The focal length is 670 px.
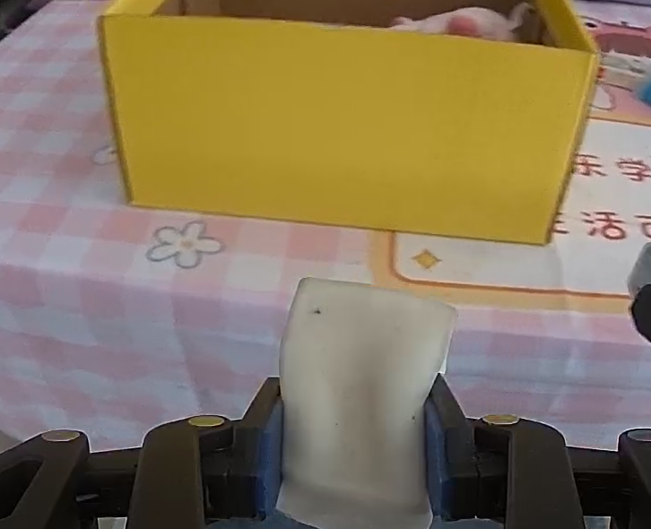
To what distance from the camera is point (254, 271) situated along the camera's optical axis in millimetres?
338

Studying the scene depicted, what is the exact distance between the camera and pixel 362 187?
0.343 meters

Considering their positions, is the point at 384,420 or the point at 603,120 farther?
the point at 603,120

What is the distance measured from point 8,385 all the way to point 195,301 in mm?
183

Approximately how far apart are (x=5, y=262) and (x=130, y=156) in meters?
0.091

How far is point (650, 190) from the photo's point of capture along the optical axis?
40.0 centimetres

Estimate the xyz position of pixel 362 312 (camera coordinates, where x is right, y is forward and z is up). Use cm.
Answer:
(0.8, 14.4, -1.0)

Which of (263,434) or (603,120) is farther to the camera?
(603,120)

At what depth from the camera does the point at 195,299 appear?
1.072ft

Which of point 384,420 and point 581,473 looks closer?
point 581,473

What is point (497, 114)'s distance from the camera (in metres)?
0.303

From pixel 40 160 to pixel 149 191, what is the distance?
0.100 metres

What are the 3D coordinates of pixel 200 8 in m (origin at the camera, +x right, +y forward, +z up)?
(-0.090, 0.441, 0.178)

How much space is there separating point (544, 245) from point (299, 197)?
0.450ft

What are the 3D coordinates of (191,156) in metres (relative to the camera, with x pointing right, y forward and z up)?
(-0.070, 0.342, 0.056)

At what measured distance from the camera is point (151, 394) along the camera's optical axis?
38.5 cm

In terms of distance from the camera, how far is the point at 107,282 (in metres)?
0.330

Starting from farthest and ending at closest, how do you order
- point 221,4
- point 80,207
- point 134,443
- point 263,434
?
point 221,4 → point 134,443 → point 80,207 → point 263,434

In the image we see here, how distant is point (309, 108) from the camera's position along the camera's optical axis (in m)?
0.314

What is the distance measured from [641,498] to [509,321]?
245mm

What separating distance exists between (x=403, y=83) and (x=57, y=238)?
20.3 centimetres

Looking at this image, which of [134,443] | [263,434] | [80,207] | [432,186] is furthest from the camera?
[134,443]

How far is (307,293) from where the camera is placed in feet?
0.488
